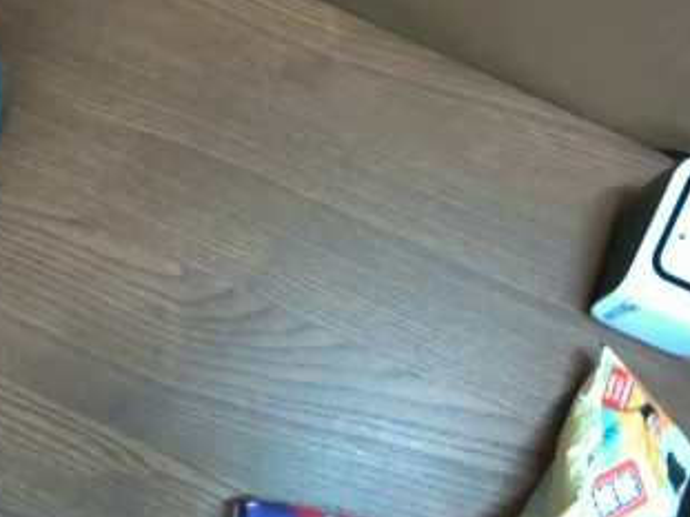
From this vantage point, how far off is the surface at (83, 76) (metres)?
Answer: Roughly 0.542 metres.
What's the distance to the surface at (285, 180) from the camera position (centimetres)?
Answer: About 55.0 centimetres.
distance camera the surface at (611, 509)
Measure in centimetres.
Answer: It's 50.2 centimetres away.
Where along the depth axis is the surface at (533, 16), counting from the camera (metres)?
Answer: 0.538 metres, roughly.
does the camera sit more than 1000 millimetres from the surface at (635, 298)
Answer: Nope
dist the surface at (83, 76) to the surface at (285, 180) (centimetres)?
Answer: The distance is about 17.7 centimetres.
